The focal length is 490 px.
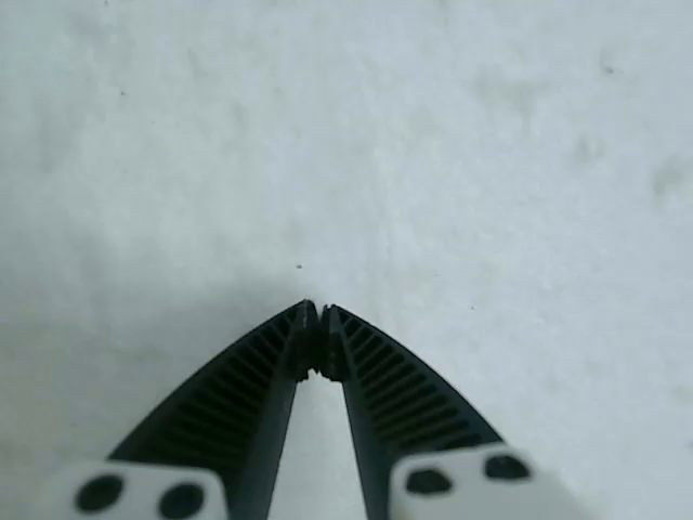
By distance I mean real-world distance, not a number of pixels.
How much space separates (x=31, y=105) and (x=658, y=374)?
18.9 cm

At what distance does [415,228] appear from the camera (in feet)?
0.451

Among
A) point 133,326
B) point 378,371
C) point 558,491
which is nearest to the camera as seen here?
point 558,491

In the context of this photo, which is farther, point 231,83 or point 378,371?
point 231,83

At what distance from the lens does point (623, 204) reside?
149 mm

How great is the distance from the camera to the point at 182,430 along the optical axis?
3.38 inches

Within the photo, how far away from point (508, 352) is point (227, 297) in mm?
81

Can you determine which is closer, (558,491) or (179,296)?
(558,491)

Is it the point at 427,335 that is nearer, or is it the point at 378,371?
the point at 378,371

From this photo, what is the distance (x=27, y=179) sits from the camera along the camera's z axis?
120 millimetres

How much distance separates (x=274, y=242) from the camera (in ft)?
0.428

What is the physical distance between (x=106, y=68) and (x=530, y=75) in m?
0.116

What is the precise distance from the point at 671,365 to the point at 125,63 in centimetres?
17.8

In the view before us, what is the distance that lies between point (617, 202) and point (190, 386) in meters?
0.131

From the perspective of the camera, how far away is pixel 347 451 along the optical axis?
133 millimetres

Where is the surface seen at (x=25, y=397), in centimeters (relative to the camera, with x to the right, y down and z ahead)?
(-7.6, 3.5, 11.9)

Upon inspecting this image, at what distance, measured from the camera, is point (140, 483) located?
72 mm

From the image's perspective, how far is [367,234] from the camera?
0.135 m

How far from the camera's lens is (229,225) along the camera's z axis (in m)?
0.128

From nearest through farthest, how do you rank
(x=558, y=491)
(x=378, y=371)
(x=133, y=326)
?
(x=558, y=491), (x=378, y=371), (x=133, y=326)

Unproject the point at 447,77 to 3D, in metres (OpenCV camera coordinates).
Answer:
(0.031, -0.050, 0.140)

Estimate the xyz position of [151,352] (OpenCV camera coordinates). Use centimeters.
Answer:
(-4.8, 2.5, 12.5)

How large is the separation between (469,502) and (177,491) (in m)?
0.042
